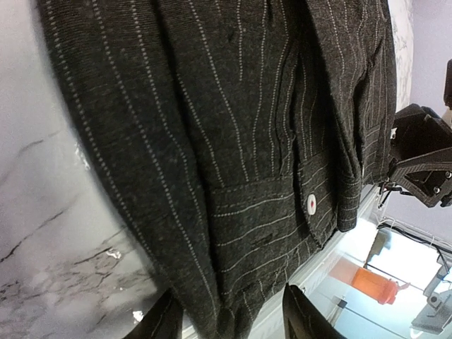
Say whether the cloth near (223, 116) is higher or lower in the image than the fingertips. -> The cloth near (223, 116) is higher in the image.
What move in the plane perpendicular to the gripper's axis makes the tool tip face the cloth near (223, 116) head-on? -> 3 millimeters left and 73 millimeters up to line up with the cloth near (223, 116).
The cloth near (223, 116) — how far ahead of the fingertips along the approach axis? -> Approximately 10 millimeters.
